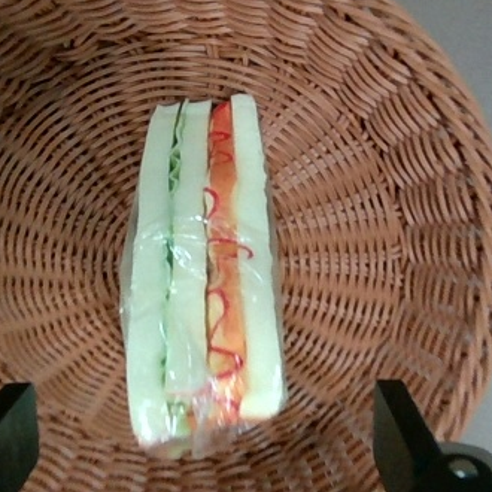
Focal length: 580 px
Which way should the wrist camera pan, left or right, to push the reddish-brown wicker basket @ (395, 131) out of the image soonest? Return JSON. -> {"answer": "left"}
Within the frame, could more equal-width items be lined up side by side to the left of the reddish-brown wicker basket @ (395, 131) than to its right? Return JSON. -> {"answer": "yes"}
